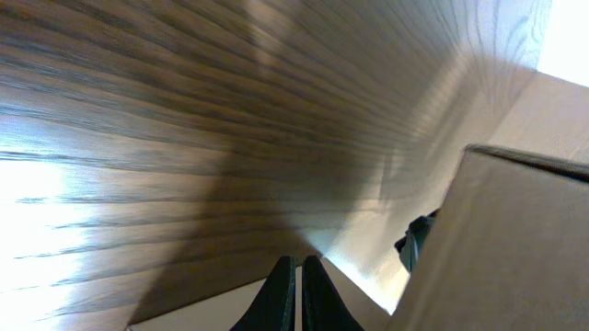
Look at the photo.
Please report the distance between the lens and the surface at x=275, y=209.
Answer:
Its depth is about 18.0 cm.
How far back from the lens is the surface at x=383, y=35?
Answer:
Looks like 16.5 cm.
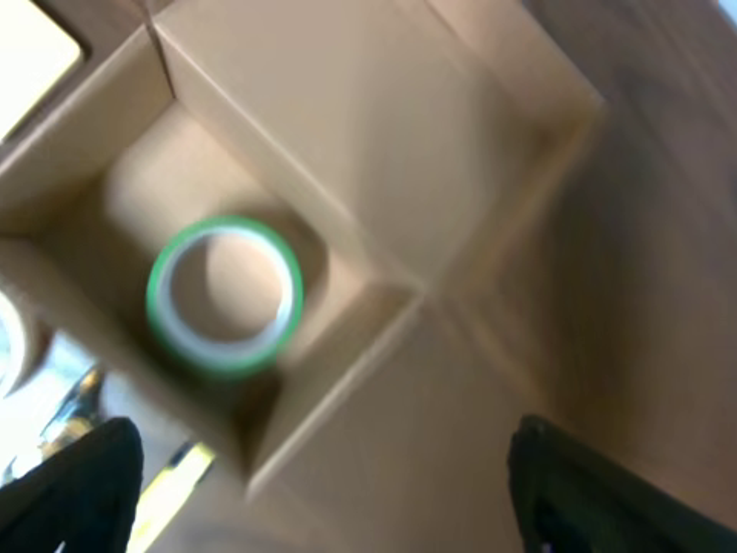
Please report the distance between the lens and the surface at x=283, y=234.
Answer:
Its depth is about 33.9 cm.
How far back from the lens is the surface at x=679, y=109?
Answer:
Looks like 42.1 cm.
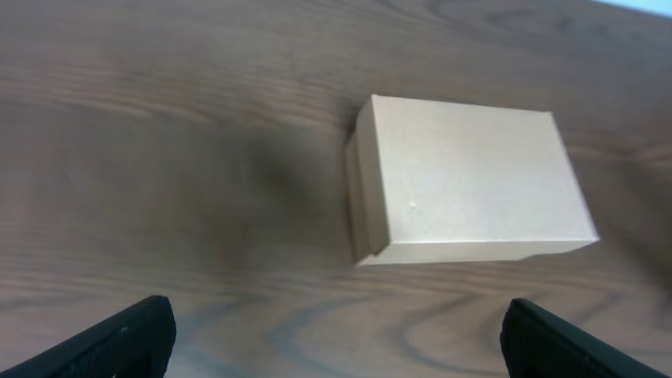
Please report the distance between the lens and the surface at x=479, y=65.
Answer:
Its depth is about 52.6 cm.
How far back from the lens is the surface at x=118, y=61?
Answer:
Looks like 38.7 cm.
